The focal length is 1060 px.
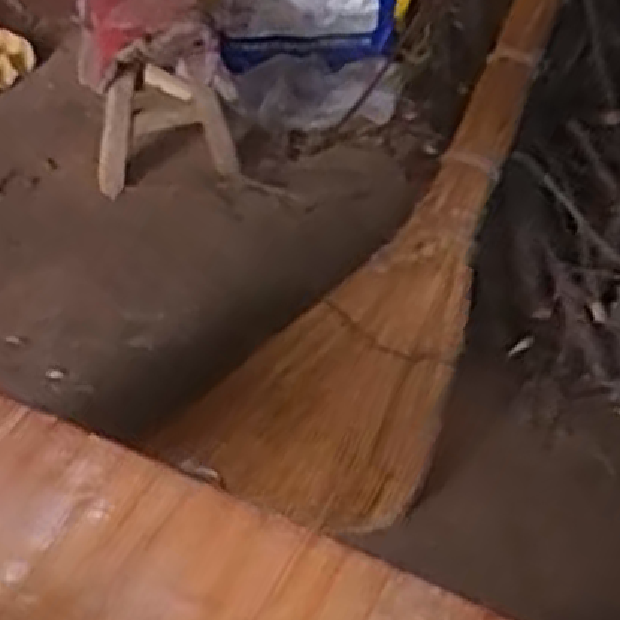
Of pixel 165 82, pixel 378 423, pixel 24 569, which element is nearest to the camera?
pixel 24 569

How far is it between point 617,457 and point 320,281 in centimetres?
39.9

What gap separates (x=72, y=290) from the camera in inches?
53.93

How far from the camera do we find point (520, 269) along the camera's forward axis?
4.250 feet

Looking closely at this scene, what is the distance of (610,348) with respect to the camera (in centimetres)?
125.7

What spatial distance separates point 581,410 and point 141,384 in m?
0.51

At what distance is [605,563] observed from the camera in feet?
3.83

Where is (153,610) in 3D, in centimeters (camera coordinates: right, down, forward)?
(-7.6, 14.4, 52.3)

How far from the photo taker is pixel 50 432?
594 millimetres

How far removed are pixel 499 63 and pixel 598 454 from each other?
0.46 m

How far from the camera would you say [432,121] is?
151.3 centimetres

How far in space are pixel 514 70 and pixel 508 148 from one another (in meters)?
0.09

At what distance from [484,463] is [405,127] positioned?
1.782 ft

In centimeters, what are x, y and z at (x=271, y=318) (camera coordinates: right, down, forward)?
(-4.8, 1.0, 129.9)

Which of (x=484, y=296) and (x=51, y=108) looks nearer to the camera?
(x=484, y=296)

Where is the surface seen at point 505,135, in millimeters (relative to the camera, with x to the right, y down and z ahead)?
(218, -196, 1193)

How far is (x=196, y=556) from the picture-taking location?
54.2cm

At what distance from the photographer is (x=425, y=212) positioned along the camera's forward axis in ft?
3.89

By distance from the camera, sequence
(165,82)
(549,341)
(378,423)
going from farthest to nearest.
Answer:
(165,82) > (549,341) > (378,423)

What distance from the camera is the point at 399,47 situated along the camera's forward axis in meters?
1.57

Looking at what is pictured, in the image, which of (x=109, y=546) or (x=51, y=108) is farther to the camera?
(x=51, y=108)

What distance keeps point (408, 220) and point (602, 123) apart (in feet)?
0.87

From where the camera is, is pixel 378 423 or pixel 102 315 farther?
pixel 102 315
